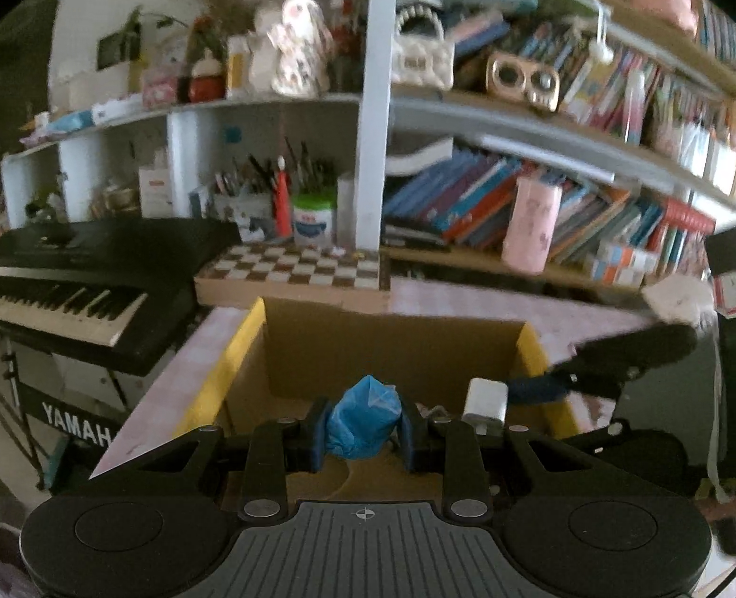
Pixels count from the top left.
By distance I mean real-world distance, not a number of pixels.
1. Distance of the spot at (553, 324) relative to the spot at (150, 228)?
About 774mm
2. Distance of the spot at (135, 369) relative to the spot at (110, 186)?
About 667mm
3. Distance of the spot at (113, 437) relative to the spot at (379, 270)?
About 761mm
4. Along the viewing direction, how far away is the spot at (458, 92)?
About 478mm
5. Estimate depth: the spot at (110, 186).
About 737mm
6. What's the distance from my viewpoint to the spot at (113, 437)?
About 656mm
